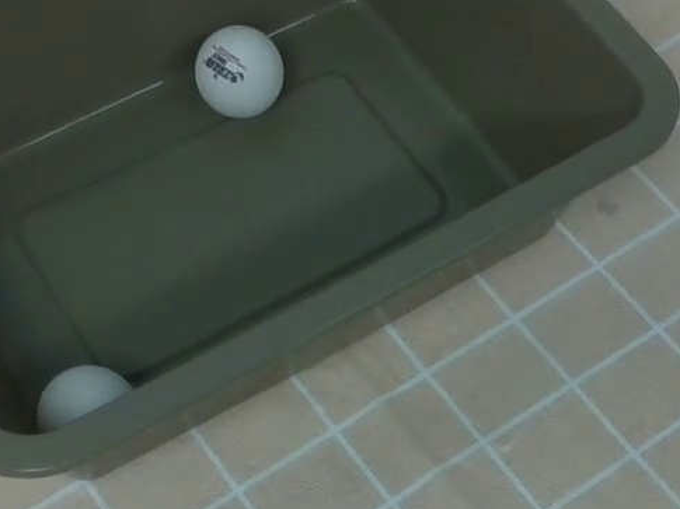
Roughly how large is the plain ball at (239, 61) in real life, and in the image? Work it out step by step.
True size ~ 4.0 cm
Edges: (239, 25), (239, 118)
Size in the image = 118 - 25 = 93 px
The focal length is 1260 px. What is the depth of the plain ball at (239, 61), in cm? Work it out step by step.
Distance from the camera = focal length * true size / size in the image = 1260 * 4.0 / 93 = 54.2 cm
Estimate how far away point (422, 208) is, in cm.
57.9
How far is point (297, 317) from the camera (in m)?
0.444
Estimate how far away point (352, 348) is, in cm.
54.6
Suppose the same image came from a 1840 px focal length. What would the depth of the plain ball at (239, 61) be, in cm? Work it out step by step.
Distance from the camera = focal length * true size / size in the image = 1840 * 4.0 / 93 = 79.1 cm
